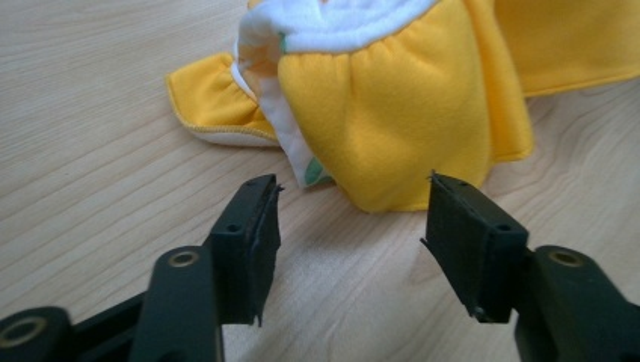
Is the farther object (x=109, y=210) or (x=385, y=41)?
(x=109, y=210)

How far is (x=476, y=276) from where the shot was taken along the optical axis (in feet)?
0.239

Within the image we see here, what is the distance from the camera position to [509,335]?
0.376 ft

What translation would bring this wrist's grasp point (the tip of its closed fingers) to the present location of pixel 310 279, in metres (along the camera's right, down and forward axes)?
(-0.014, 0.030, 0.009)

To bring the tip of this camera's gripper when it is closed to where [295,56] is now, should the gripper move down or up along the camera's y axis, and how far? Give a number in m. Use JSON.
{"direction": "up", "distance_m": 0.044}

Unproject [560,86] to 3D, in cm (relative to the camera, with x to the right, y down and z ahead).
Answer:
(11.1, -4.3, 14.9)

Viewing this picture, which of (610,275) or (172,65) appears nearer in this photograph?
(610,275)

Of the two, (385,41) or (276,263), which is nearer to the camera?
(385,41)

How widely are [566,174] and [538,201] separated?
2.4cm

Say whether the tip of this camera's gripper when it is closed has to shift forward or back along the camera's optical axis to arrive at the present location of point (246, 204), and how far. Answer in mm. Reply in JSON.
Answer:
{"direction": "back", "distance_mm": 30}

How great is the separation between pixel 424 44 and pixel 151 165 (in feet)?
0.389

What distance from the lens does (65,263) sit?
119 millimetres

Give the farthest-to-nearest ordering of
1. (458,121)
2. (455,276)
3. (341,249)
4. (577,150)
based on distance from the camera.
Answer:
(577,150) → (341,249) → (458,121) → (455,276)

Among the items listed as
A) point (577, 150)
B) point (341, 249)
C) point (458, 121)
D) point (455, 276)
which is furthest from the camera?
point (577, 150)

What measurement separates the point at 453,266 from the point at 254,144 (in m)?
0.096

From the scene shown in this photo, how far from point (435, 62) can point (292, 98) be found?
0.046 metres

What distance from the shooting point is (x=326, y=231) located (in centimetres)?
13.1

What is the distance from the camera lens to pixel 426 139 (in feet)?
0.357

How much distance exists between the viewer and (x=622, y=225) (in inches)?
5.52

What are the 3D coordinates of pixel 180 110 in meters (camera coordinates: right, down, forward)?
(-0.062, -0.031, 0.147)

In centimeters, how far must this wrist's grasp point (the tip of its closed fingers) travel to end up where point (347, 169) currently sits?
1.1

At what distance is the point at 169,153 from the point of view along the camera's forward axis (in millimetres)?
145

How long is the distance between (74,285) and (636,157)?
251 millimetres

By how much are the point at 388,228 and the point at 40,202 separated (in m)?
0.141

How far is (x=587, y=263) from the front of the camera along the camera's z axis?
0.063 metres

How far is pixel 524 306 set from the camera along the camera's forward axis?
0.067 meters

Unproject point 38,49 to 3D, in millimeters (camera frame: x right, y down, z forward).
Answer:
(-148, -70, 172)
